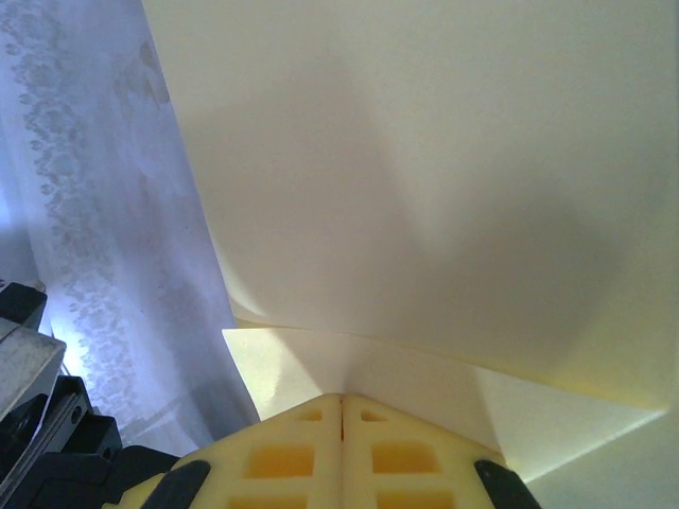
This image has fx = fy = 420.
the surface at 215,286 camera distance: 13.6 centimeters
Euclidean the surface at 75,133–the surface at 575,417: 26.4 centimeters
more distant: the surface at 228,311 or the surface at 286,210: The surface at 228,311
